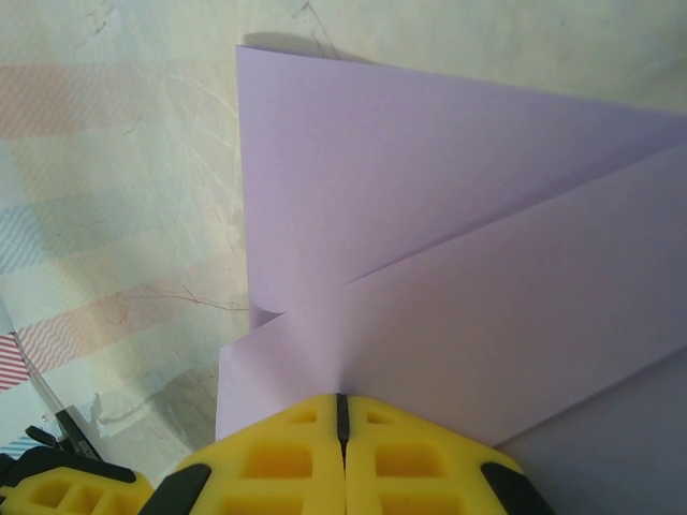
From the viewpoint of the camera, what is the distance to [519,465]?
0.068m

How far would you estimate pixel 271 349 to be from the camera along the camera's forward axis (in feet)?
0.342

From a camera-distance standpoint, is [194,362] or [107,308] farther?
[107,308]

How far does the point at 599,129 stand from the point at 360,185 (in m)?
0.035

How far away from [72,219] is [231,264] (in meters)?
0.132

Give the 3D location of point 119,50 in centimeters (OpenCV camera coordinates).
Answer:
(-5.8, -5.5, 11.1)

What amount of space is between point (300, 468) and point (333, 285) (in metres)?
0.033

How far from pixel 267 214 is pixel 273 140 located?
0.016 metres

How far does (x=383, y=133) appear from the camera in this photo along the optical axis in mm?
63

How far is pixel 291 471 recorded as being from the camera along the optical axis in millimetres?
72

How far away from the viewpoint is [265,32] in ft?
0.239

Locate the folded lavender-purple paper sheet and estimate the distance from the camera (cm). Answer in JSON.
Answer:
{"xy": [429, 216], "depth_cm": 6.3}

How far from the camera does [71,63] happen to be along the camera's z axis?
5.30 inches

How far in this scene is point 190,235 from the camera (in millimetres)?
118

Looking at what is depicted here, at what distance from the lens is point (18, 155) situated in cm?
22.5

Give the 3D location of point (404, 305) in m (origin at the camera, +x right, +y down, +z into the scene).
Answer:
(0.011, 0.008, 0.073)

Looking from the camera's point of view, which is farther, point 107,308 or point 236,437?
point 107,308

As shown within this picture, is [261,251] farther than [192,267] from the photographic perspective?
No
